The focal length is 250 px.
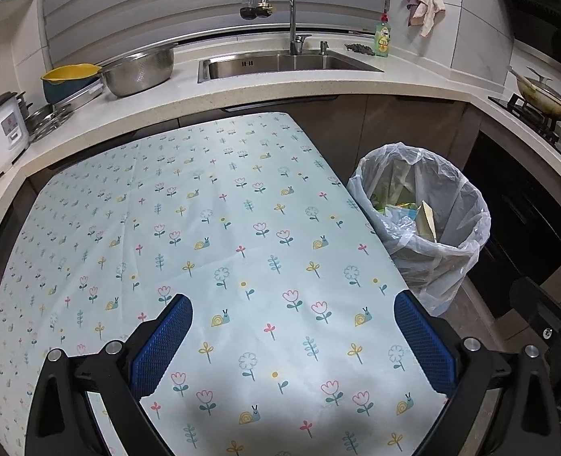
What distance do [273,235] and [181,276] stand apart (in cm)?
11.7

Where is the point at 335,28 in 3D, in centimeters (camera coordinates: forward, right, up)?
(90.1, 25.6, 97.4)

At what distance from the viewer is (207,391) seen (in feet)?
0.58

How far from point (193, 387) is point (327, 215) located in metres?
0.25

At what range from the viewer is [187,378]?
18.5cm

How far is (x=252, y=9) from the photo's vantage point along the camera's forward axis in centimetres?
55.5

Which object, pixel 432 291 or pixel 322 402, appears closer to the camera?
pixel 322 402

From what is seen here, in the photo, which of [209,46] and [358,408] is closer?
[358,408]

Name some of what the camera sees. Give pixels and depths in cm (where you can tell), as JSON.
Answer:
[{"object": "steel bowl", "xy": [139, 72], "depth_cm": 51.6}, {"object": "yellow bowl", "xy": [72, 72]}, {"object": "sink", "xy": [286, 64], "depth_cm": 87.1}, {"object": "flowered cloth", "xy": [210, 241], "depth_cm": 28.9}]

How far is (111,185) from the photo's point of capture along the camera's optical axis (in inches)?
15.03

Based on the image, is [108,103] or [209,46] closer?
[108,103]

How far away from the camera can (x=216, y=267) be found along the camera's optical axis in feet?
0.87

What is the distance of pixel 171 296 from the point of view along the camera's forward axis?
0.24 metres

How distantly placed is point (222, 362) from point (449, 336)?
190mm

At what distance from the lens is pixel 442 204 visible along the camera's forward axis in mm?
427

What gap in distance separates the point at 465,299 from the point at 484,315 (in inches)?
5.62

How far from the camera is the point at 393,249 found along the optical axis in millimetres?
287

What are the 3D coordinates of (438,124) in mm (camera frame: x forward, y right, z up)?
(734, 591, 387)
